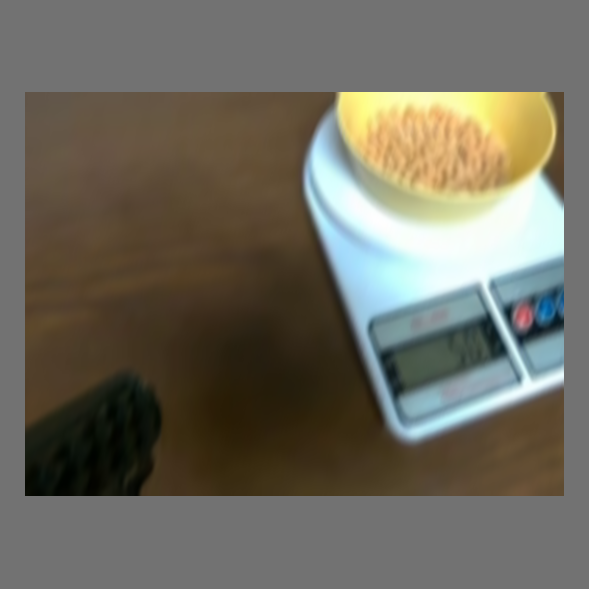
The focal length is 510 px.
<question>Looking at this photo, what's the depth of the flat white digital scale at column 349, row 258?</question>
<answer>29.1 centimeters</answer>
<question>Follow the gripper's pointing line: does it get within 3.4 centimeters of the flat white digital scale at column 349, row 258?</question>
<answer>No</answer>
